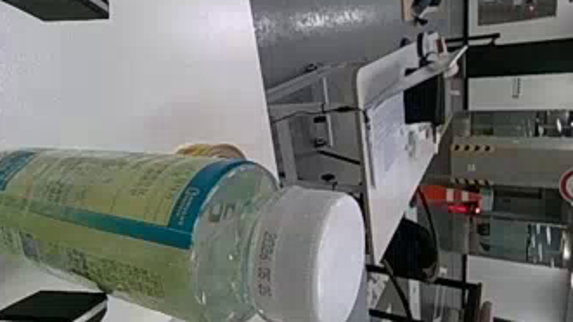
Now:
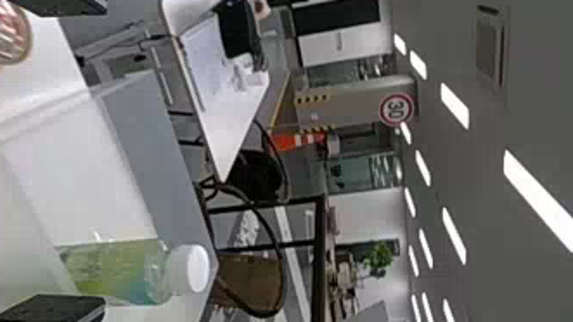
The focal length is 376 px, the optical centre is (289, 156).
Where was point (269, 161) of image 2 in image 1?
[422, 234]
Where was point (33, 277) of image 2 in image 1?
out of view
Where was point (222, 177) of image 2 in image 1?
[377, 257]
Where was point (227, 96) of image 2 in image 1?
[398, 165]
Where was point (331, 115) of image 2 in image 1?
[492, 169]
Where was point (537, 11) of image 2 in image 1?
out of view
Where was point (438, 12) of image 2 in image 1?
out of view
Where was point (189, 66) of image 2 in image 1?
[370, 141]
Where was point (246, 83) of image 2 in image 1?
[419, 151]
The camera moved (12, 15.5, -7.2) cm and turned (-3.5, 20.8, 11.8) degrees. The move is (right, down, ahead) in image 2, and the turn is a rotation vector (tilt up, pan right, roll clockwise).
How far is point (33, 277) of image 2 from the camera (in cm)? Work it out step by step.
In image 1: out of view, so can't triangulate
Depth ≈ 29.4 cm
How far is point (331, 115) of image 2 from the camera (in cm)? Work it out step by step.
In image 1: (492, 169)
Lens distortion: small
With the camera's turn undone = (492, 169) rotated by (3.5, -20.8, -11.8) degrees = (336, 122)
Shift in y = 122 − 115 = 7 px, too small to triangulate
Depth ≈ 784.8 cm
